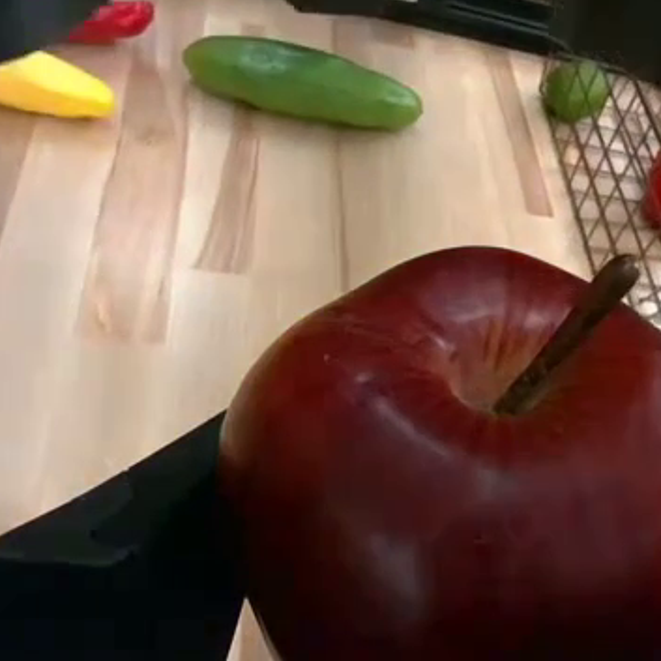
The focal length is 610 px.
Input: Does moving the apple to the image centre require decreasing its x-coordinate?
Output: yes
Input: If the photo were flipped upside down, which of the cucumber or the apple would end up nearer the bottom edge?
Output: the cucumber
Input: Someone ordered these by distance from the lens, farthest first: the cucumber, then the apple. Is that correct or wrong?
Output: correct
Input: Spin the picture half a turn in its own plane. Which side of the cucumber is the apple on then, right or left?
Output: left
